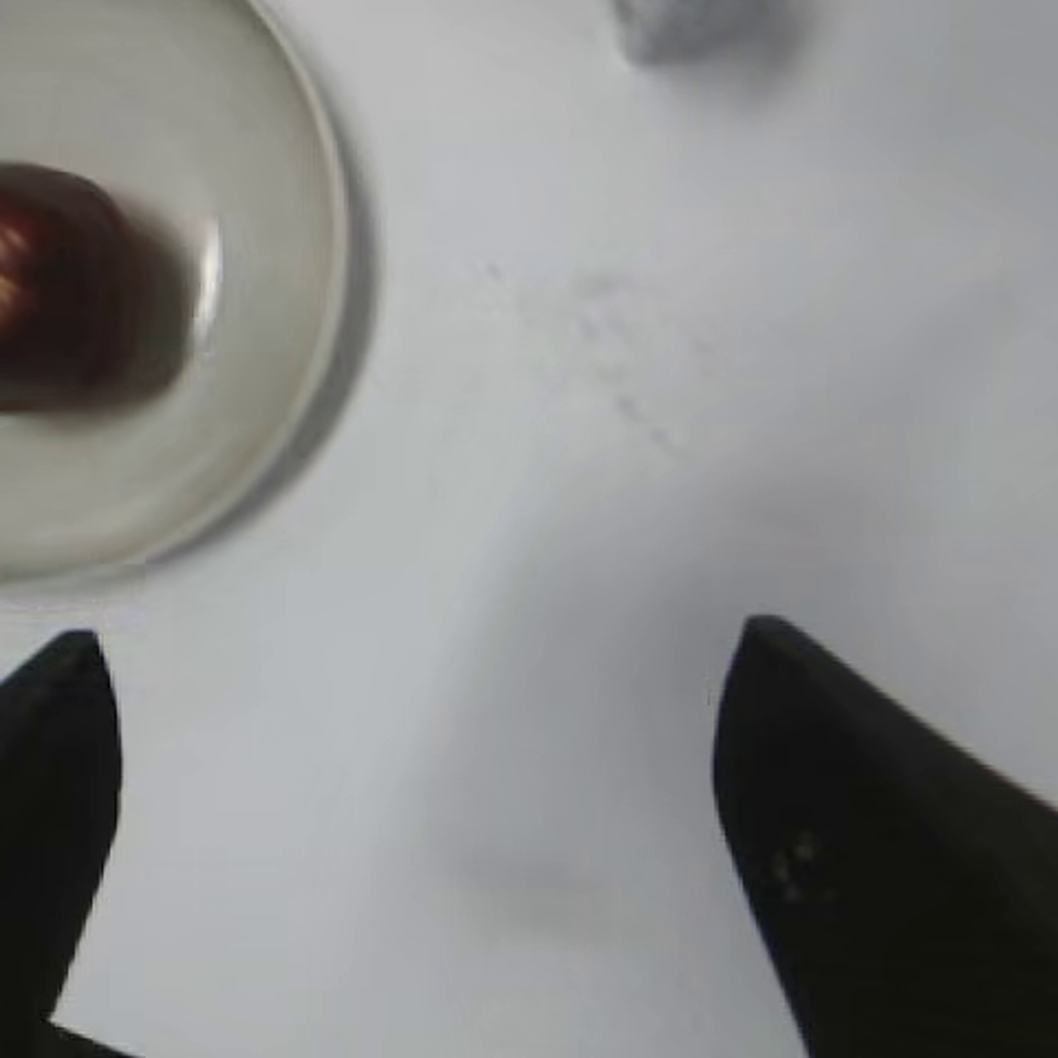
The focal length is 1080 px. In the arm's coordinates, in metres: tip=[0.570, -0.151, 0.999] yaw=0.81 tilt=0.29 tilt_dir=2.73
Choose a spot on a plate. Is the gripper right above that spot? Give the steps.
Plate: at (274, 201)
Where the gripper would land: (479, 468)
Offset right in the image ≈ -0.063 m
Offset up in the image ≈ 0.081 m
Image right, in the arm's axes = (cos(yaw), sin(yaw)) = (cos(0.81), sin(0.81)) = (0.689, 0.724)
Image up, in the arm's axes = (-sin(yaw), cos(yaw)) = (-0.724, 0.689)
Move = offset right × image right + offset up × image up = -0.063 × (0.689, 0.724) + 0.081 × (-0.724, 0.689) = (-0.102, 0.010) m
Target = tip + move = (0.570, -0.151) + (-0.102, 0.010) = (0.468, -0.141) m
Length of the move = √((-0.102)² + 0.010²) = 0.102 m
Lined up (within 0.02 m)? 0.102 ≥ 0.02, so no
